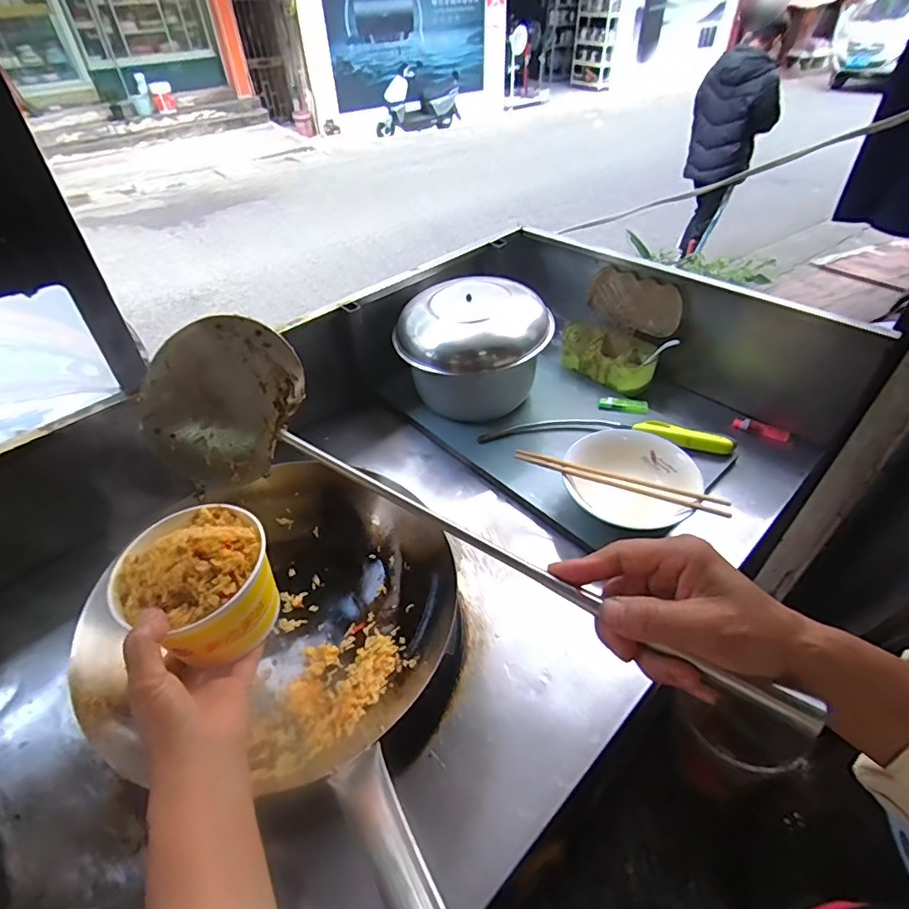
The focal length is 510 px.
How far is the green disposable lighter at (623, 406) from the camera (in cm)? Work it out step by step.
Endpoints: (598, 401), (648, 408)
Real size ≈ 8.5 cm
Apparent size = √((648 − 598)² + (408 − 401)²) = 50 px
Distance = focal length × real size ÷ apparent size = 510 × 8.5 ÷ 50 = 86.7 cm
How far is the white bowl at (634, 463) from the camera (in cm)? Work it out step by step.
Endpoints: (562, 480), (703, 480)
Real size ≈ 19.8 cm
Apparent size = 703 − 562 = 141 px
Distance = focal length × real size ÷ apparent size = 510 × 19.8 ÷ 141 = 71.6 cm
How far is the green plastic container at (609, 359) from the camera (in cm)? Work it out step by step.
Endpoints: (561, 338), (654, 375)
Real size ≈ 17.9 cm
Apparent size = √((654 − 561)² + (375 − 338)²) = 100 px
Distance = focal length × real size ÷ apparent size = 510 × 17.9 ÷ 100 = 91.3 cm
